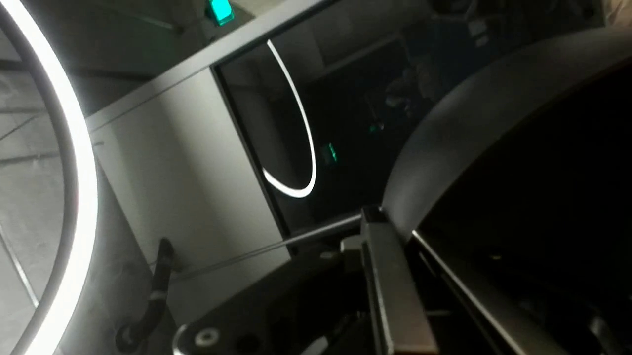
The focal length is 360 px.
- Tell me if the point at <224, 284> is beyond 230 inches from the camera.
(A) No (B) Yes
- A
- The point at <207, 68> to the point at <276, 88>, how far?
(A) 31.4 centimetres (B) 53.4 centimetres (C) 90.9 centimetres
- B
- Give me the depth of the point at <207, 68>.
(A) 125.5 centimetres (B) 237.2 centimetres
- B
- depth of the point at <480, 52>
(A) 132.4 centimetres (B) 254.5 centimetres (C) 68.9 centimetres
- B
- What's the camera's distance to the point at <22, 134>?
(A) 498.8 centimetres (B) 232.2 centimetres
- B
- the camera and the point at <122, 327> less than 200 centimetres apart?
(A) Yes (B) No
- B
